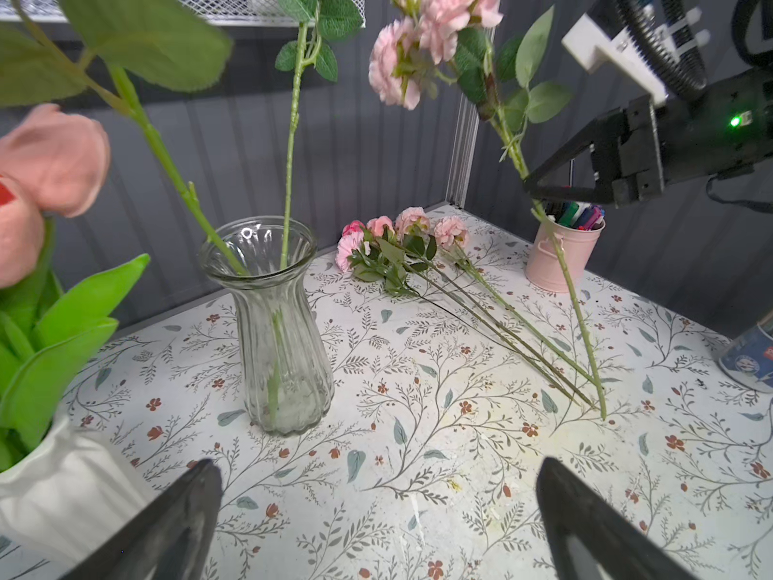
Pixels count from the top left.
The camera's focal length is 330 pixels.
Give the two-axis move, ignoring depth, that centers the gripper on the green light located at (736, 120). I need it in centimetres. Answer in JSON. Count right and up as positive.
=> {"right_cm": 22.1, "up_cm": 8.5}
Camera distance of the green light located at (736, 120)? I need it in centimetres. Answer in JSON.
=> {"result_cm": 19.8}
